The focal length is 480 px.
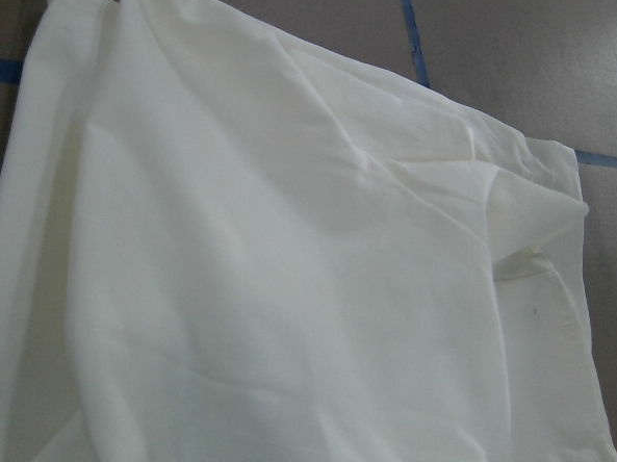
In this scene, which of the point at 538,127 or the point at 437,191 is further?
the point at 538,127

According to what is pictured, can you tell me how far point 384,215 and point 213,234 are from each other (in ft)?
0.312

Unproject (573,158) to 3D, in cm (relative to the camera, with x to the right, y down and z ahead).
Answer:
(19.7, -5.4, 36.2)

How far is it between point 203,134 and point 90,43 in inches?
2.28

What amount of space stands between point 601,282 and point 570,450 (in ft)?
0.434

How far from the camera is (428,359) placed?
0.816ft

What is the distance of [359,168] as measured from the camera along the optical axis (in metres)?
0.244

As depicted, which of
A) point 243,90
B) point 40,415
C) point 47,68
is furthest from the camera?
point 243,90

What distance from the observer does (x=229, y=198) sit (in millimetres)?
210

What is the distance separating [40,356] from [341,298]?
0.127m

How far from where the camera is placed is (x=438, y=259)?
0.266 meters

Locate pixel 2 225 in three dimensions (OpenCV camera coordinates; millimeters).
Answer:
(-107, -2, 167)

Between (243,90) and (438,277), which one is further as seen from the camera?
(438,277)

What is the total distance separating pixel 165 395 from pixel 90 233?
0.219 feet

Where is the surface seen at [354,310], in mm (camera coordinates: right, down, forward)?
(22, 38, 233)

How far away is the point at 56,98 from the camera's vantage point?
0.187 metres

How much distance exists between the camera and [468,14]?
359 millimetres

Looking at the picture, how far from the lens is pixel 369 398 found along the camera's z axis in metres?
0.226

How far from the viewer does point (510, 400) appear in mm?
276

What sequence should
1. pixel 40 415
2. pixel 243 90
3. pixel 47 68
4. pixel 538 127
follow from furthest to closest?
pixel 538 127 > pixel 243 90 > pixel 47 68 > pixel 40 415

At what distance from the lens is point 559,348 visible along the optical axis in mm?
306

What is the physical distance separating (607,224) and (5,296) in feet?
1.339
